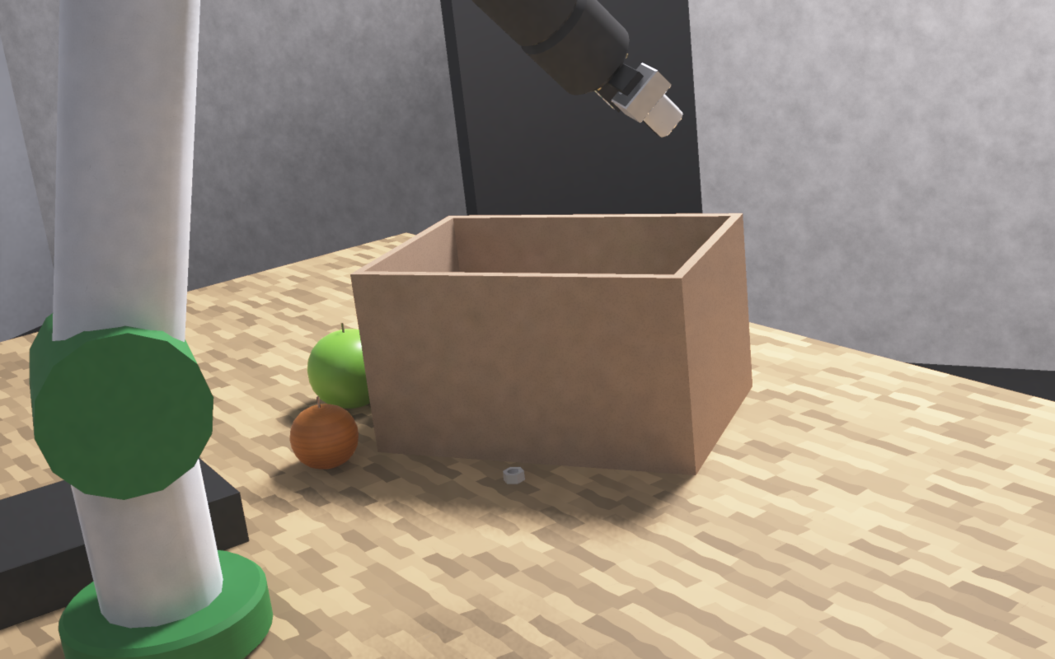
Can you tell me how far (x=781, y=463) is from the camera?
109.2 cm

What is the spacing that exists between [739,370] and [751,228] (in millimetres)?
2340

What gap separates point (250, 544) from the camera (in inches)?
41.51

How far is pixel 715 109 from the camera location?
3434mm

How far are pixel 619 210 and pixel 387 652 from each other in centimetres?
168.5

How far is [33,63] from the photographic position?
14.488 ft

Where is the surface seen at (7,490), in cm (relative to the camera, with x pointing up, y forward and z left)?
(-14.8, 121.4, 47.8)

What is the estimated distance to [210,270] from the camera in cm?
437.5

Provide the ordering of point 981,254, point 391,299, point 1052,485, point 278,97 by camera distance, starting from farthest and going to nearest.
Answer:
point 278,97
point 981,254
point 391,299
point 1052,485

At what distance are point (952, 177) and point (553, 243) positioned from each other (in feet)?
7.259

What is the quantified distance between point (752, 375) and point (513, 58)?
1.139 metres

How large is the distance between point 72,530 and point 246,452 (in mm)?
248

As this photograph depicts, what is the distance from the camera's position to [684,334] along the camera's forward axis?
1.050 meters

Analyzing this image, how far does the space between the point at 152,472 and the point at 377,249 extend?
111.5 centimetres

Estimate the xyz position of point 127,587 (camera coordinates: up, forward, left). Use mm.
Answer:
(-170, 868, 263)

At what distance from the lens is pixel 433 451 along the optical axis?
1.182 meters

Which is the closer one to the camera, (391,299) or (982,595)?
(982,595)

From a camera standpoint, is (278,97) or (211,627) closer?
(211,627)

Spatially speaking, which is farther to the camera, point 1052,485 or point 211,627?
point 1052,485

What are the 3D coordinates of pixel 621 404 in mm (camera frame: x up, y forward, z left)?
(-62, 1093, -78)

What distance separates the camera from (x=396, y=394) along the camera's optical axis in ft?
3.862

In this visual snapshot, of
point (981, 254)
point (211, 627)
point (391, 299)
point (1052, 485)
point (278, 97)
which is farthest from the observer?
point (278, 97)

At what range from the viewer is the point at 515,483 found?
1.109 meters
